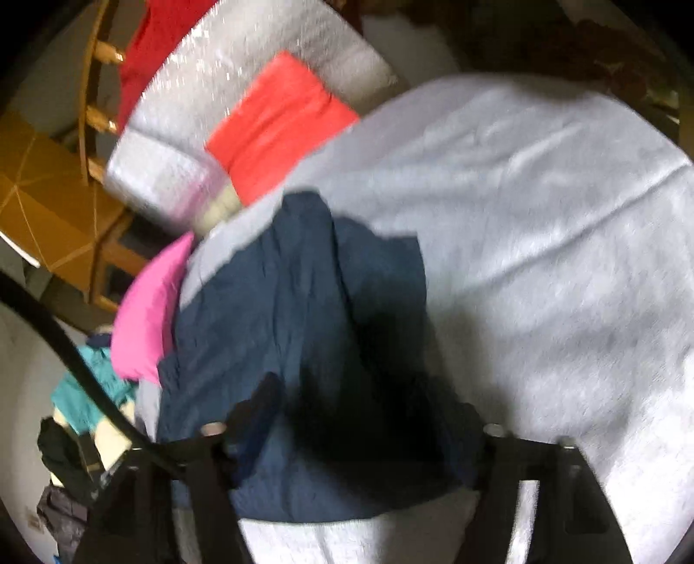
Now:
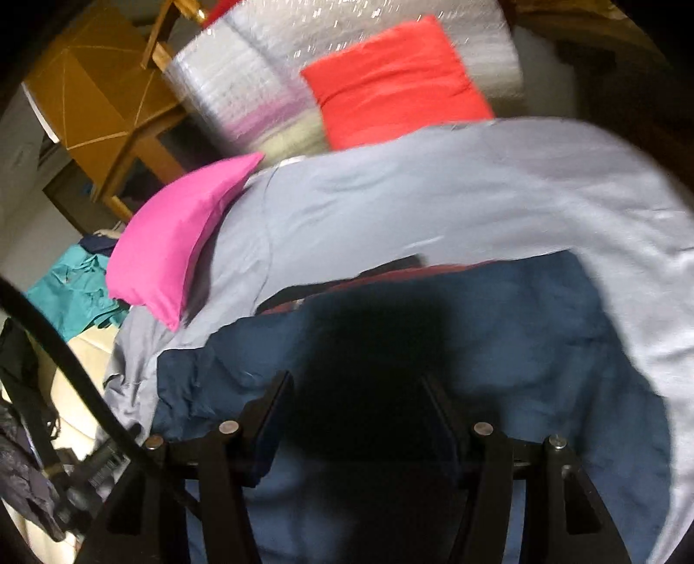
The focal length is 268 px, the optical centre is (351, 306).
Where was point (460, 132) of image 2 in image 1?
[325, 150]
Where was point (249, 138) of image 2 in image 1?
[190, 216]
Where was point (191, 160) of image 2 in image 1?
[154, 249]
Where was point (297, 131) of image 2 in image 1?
[224, 196]
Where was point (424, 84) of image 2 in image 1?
[293, 119]
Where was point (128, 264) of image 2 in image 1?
[123, 350]
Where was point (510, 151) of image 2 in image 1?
[354, 151]
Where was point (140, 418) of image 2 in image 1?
hidden
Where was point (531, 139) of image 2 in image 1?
[376, 127]
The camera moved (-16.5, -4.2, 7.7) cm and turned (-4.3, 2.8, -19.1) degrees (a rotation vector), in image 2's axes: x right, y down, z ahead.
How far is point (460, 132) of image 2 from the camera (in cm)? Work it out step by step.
In image 1: (325, 150)
Lens distortion: too large to triangulate
Estimated depth ≈ 38.4 cm
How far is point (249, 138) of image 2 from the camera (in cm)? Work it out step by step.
In image 1: (190, 216)
Lens distortion: too large to triangulate
Estimated depth ≈ 72.2 cm
